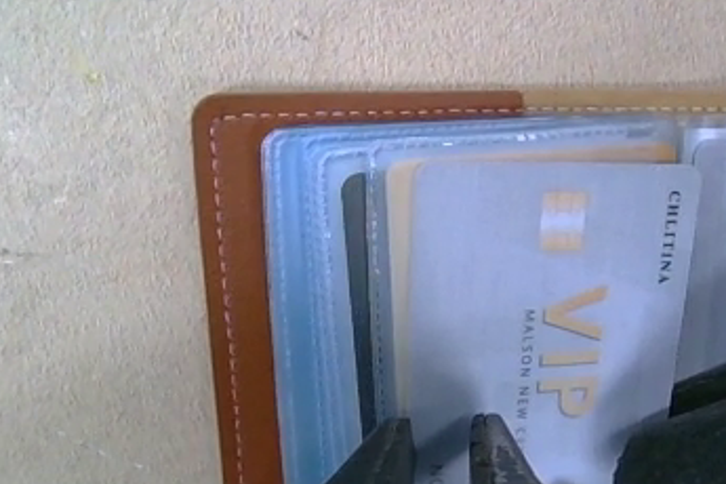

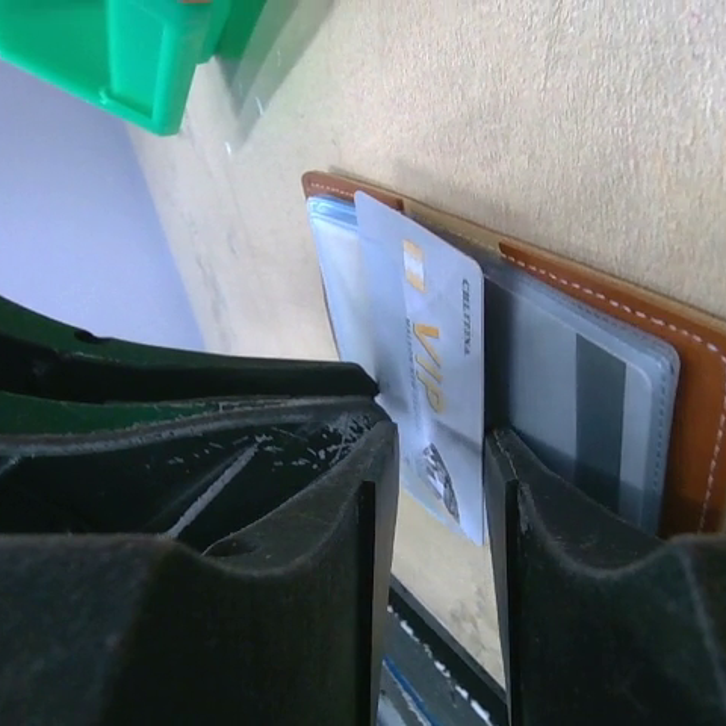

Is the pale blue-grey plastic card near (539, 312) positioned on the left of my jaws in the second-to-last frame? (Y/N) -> N
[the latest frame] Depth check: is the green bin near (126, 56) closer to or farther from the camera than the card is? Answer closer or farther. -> farther
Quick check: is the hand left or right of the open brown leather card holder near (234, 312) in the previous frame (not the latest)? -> right
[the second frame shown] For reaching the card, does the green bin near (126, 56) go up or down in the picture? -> down
